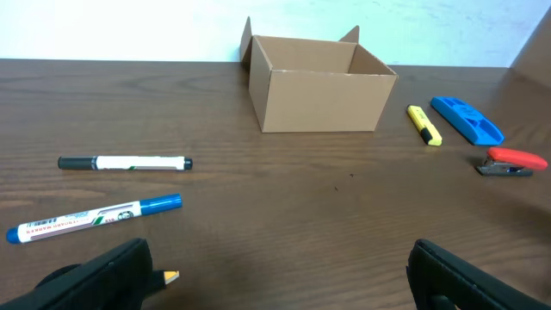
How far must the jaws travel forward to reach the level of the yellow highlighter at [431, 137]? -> 34.7 centimetres
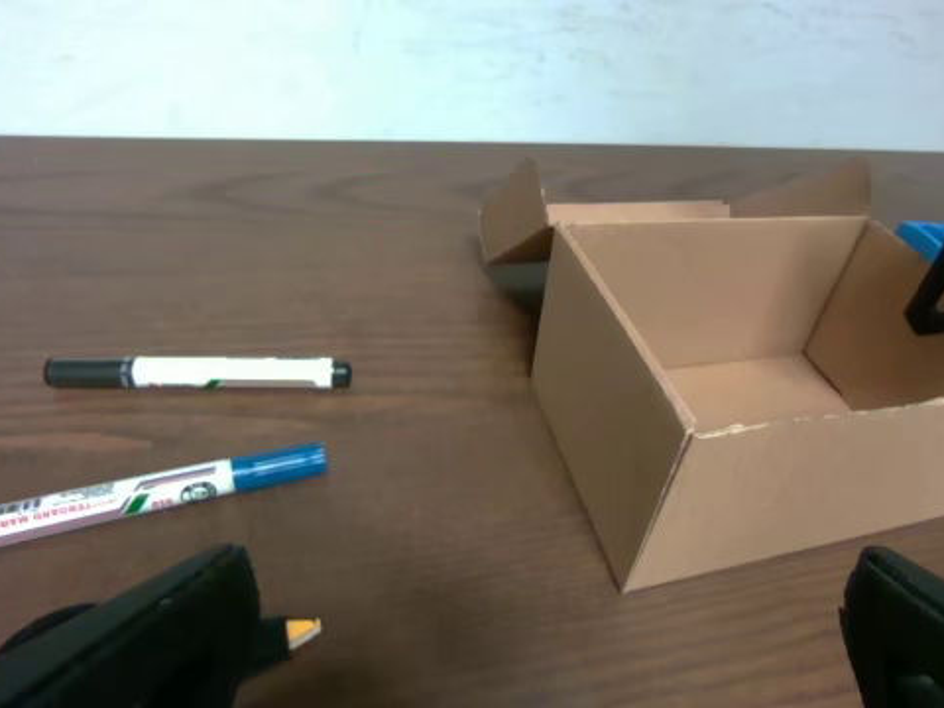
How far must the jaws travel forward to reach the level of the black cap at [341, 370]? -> 21.9 centimetres
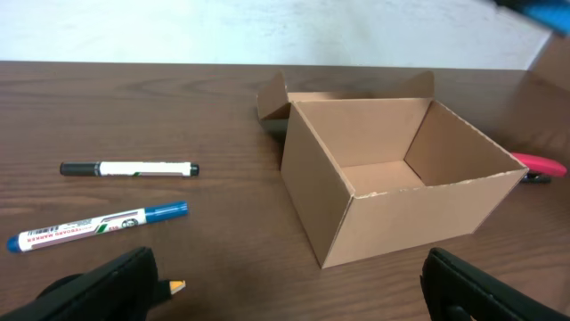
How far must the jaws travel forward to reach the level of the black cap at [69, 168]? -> 19.6 centimetres
